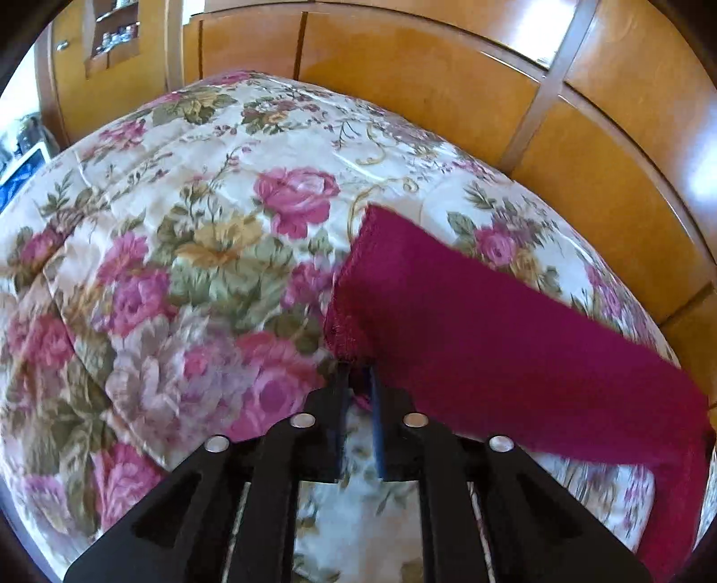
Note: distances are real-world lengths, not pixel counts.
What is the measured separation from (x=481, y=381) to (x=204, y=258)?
0.156 m

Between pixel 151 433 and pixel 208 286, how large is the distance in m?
0.079

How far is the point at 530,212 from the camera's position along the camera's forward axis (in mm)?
213

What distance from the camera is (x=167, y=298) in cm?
11.8

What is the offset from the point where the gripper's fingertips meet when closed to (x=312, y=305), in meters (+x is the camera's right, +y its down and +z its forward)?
(-0.022, -0.032, 0.002)

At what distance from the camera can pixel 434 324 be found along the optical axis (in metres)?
0.127

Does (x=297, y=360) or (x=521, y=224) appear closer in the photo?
(x=297, y=360)

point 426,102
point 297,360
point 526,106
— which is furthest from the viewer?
point 426,102

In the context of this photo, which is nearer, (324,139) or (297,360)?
(297,360)

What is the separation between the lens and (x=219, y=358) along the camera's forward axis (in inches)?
4.37

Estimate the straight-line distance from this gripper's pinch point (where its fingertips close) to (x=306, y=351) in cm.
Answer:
2.8

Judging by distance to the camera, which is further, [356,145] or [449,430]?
[356,145]

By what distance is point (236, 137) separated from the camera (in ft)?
0.617

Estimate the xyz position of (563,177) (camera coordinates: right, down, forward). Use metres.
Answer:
(0.265, -0.158, 0.259)

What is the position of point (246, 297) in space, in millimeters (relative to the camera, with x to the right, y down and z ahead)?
(-55, -1, 128)

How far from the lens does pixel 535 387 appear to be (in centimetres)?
12.0

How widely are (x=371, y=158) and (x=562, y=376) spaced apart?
0.209m

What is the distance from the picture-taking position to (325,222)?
6.29 inches

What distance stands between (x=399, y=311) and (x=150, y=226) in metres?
0.159

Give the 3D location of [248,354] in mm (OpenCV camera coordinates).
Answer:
(-49, 24, 115)

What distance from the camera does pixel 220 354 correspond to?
0.112 m

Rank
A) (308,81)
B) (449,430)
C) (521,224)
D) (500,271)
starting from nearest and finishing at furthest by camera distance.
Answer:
(449,430)
(500,271)
(521,224)
(308,81)

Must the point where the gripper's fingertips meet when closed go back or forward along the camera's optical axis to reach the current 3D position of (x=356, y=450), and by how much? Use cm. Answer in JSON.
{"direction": "back", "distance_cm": 2.8}

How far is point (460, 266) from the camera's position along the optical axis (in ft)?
0.486

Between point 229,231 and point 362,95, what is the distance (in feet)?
1.122

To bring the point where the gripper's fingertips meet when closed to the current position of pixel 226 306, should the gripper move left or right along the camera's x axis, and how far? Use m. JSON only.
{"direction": "left", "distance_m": 0.064}

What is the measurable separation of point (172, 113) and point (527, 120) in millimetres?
403
